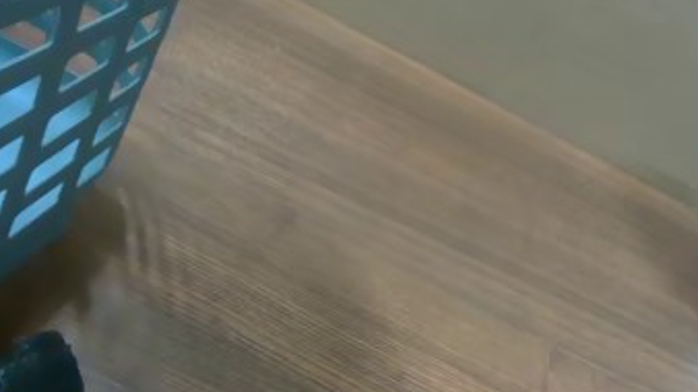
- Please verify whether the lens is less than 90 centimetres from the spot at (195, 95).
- yes
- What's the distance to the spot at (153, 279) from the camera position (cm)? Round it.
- approximately 32 centimetres
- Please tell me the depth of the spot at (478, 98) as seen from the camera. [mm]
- approximately 606 millimetres
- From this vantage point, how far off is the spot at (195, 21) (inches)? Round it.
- approximately 20 inches
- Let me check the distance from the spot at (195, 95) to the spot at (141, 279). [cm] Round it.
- approximately 16 centimetres
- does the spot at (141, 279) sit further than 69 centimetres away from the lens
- no
